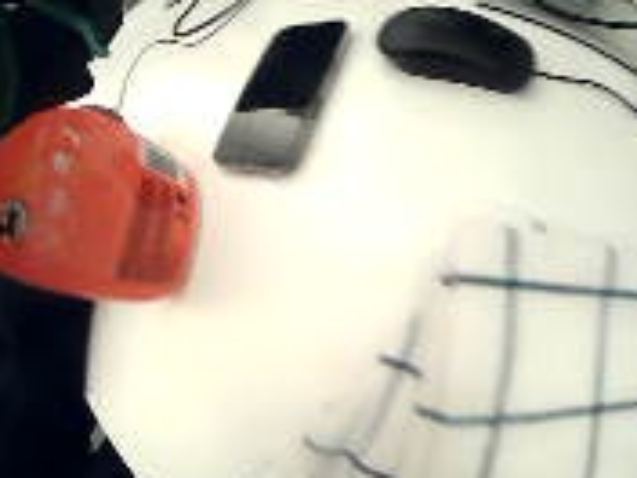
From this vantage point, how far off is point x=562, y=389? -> Depth: 78 millimetres.
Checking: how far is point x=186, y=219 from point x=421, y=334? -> Looks like 164 millimetres.
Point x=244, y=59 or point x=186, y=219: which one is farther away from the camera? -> Probably point x=244, y=59.
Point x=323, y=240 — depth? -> That's 156 millimetres.
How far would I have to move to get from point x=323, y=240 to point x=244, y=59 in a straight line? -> About 206 millimetres.
